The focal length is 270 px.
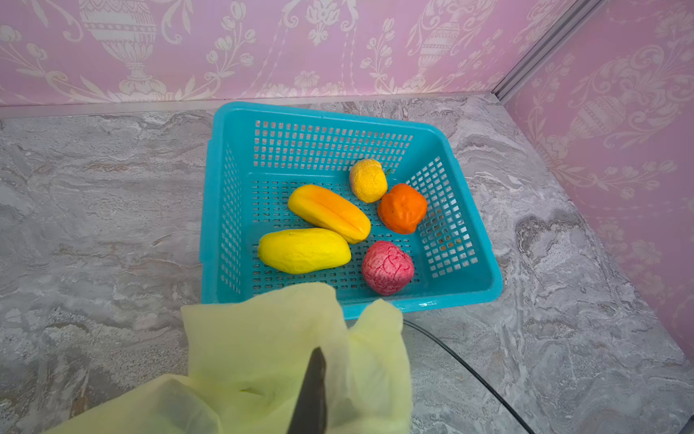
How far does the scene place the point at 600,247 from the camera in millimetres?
638

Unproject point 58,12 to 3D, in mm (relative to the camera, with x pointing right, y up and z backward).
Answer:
(-351, 232, -296)

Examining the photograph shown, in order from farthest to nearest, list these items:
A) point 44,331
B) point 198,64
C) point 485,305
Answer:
point 485,305
point 198,64
point 44,331

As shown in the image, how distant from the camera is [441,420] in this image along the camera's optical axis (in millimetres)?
372

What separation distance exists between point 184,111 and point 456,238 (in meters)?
0.471

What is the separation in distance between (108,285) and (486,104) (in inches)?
33.78

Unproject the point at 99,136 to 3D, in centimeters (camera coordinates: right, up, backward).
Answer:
(-36.2, 10.9, -36.6)

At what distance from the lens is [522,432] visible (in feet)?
1.323

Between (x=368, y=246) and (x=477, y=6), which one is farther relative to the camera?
(x=477, y=6)

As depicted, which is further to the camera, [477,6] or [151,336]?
[477,6]

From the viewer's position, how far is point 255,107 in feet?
1.144

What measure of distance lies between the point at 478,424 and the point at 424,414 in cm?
8.1

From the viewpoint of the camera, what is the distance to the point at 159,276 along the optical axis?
324 mm

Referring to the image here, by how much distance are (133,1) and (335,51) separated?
1.004 ft

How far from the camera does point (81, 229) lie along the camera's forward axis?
314 millimetres

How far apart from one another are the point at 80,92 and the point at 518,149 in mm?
887

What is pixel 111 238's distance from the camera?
32.2 cm

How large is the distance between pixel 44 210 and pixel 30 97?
0.187 m

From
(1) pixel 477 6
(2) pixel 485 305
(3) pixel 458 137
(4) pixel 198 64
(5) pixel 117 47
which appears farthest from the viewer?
(3) pixel 458 137

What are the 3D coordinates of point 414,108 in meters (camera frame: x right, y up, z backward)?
(0.154, 0.236, -0.636)

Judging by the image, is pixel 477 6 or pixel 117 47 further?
pixel 477 6

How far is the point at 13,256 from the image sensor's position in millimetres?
281

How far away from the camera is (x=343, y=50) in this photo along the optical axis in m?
0.497
